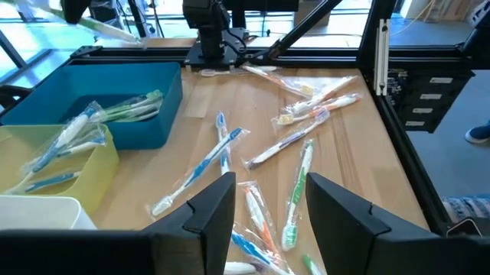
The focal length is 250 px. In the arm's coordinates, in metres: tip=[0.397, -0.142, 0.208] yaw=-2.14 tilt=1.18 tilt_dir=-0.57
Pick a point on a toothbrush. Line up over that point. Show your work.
Toothbrush: at (289, 230)
Spot straight below the gripper: below the picture
Gap right in the picture ~ 0.042 m
Gap up in the picture ~ 0.084 m
Picture right, in the arm's axes = (cos(yaw), sin(yaw)) = (cos(-2.14), sin(-2.14)) = (-0.539, -0.842)
Picture up, in the arm's axes = (-sin(yaw), cos(yaw)) = (0.842, -0.539)
Move = gap right * picture right + gap up * picture up = 0.042 * (-0.539, -0.842) + 0.084 * (0.842, -0.539) = (0.048, -0.081) m
Goal = tip + move = (0.397, -0.142) + (0.048, -0.081) = (0.445, -0.223) m
Length of the move = sqrt(0.048**2 + (-0.081)**2) = 0.094 m
Lined up before moving (within 0.02 m)? 0.094 >= 0.02, so no
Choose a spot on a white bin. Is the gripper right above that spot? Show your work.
White bin: at (29, 212)
Spot straight below the gripper: below the picture
Gap right in the picture ~ -0.264 m
Gap up in the picture ~ 0.085 m
Picture right, in the arm's axes = (cos(yaw), sin(yaw)) = (cos(-2.14), sin(-2.14)) = (-0.539, -0.842)
Picture up, in the arm's axes = (-sin(yaw), cos(yaw)) = (0.842, -0.539)
Move = gap right * picture right + gap up * picture up = -0.264 * (-0.539, -0.842) + 0.085 * (0.842, -0.539) = (0.214, 0.176) m
Goal = tip + move = (0.397, -0.142) + (0.214, 0.176) = (0.611, 0.034) m
Length of the move = sqrt(0.214**2 + 0.176**2) = 0.277 m
Lined up (within 0.02 m)? 0.277 >= 0.02, so no
